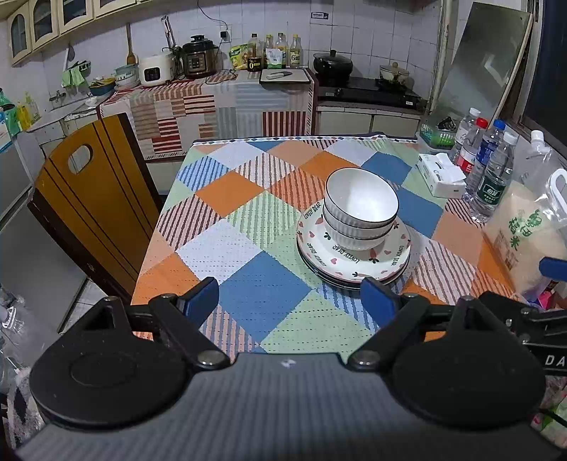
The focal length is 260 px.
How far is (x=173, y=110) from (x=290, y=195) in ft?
3.959

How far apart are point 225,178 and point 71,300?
1.327m

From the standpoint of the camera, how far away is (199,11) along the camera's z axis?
4.311ft

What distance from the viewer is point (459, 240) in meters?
0.498

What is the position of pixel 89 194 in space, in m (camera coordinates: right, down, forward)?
(-0.498, -0.063, 0.533)

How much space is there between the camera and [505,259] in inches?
16.03

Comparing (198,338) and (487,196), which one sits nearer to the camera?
(198,338)

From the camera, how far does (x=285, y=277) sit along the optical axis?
1.469 ft

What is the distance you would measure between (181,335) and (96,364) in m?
0.029

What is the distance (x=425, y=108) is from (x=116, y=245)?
5.812 ft

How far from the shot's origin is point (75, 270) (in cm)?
120.9

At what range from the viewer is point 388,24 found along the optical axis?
1.425 m

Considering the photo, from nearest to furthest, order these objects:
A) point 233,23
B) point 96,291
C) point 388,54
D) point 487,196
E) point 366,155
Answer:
point 487,196
point 366,155
point 96,291
point 233,23
point 388,54

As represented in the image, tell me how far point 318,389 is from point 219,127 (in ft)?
5.342

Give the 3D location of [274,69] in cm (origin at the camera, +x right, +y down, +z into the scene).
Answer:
(-8.1, -96.5, 151.2)

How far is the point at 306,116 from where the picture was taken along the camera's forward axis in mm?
1496

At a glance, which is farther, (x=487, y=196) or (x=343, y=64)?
(x=343, y=64)

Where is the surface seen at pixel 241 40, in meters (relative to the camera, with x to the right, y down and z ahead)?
(-0.314, -1.230, 1.505)

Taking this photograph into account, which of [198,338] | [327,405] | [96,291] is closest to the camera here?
[327,405]

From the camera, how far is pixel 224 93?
1.365m

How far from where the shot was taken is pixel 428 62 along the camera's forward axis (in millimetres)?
1425

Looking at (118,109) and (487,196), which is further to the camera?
(118,109)

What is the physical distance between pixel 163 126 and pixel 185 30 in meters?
0.738
